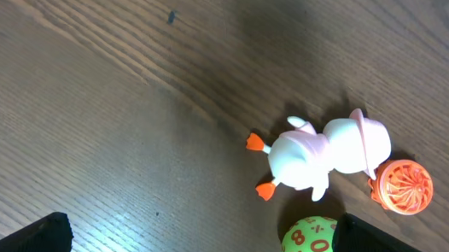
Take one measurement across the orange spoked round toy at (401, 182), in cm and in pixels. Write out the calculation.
Physical span ≈ 5.1 cm
Opposite edges: (393, 210), (409, 160)
Span in pixels = √((409 − 393)² + (210 − 160)²) = 52 px
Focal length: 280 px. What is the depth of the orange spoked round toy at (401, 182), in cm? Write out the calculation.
Distance from the camera = focal length × physical span ÷ span in pixels = 280 × 5.1 ÷ 52 = 27.5 cm
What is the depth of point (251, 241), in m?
0.270
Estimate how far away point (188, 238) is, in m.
0.265
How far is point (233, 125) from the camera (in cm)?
27.9
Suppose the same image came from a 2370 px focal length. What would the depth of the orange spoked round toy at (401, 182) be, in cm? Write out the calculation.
Distance from the camera = focal length × physical span ÷ span in pixels = 2370 × 5.1 ÷ 52 = 232.4 cm
